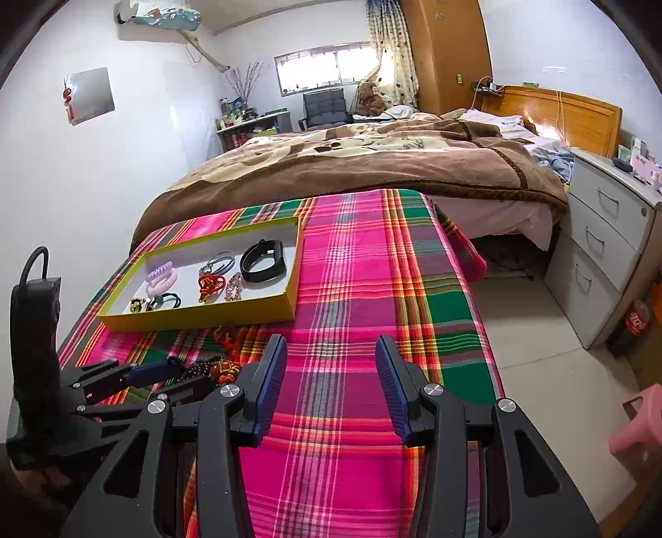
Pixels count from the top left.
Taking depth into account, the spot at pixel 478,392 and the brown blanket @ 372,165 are 76.5 centimeters apart.
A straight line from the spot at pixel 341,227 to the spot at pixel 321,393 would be 23.5 centimeters long.
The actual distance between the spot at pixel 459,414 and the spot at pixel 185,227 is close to 56.1 centimeters.
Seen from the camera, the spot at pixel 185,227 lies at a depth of 47.7 centimeters.
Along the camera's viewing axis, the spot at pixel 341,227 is 34.6 centimeters out.
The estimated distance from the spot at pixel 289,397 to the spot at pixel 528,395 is 73.8 centimeters.
